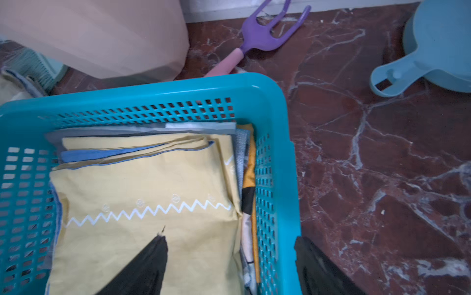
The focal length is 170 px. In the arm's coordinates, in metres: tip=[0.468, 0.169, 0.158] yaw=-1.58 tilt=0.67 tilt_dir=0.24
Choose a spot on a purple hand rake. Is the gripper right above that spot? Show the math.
Purple hand rake: pixel (265, 33)
Going straight down, the gripper lands at: (248, 210)
Gap right in the picture ≈ 0.026 m
Gap up in the picture ≈ 0.247 m
Picture right, in the arm's axes = (cos(yaw), sin(yaw)) = (cos(-1.58), sin(-1.58)) = (-0.009, -1.000)
Picture up, in the arm's axes = (-sin(yaw), cos(yaw)) = (1.000, -0.009)
Move = gap right · picture right + gap up · picture up = 0.026 · (-0.009, -1.000) + 0.247 · (1.000, -0.009) = (0.247, -0.028) m
Target = tip + move = (0.468, 0.169) + (0.247, -0.028) = (0.715, 0.141) m
Length of the move = √(0.247² + (-0.028)²) = 0.249 m
Lined up (within 0.02 m)? 0.249 ≥ 0.02, so no
